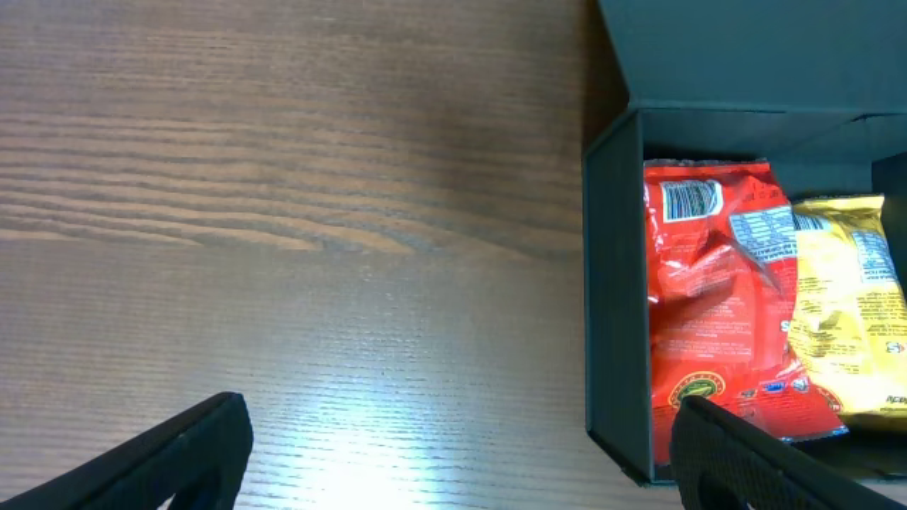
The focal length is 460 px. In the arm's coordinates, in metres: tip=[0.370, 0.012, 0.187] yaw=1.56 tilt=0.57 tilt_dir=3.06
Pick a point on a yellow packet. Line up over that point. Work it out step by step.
Yellow packet: at (848, 323)
Where the gripper would land: (439, 345)
Error right in the image ≈ 0.225 m
Error up in the image ≈ 0.017 m
Image right, in the arm's axes = (cos(yaw), sin(yaw)) = (cos(1.56), sin(1.56)) = (0.011, 1.000)
Image up, in the arm's axes = (-sin(yaw), cos(yaw)) = (-1.000, 0.011)
Move = error right × image right + error up × image up = 0.225 × (0.011, 1.000) + 0.017 × (-1.000, 0.011) = (-0.015, 0.225) m
Target = tip + move = (0.370, 0.012) + (-0.015, 0.225) = (0.355, 0.237) m
Length of the move = √((-0.015)² + 0.225²) = 0.225 m
Lined up before the move (within 0.02 m)? 0.225 ≥ 0.02, so no
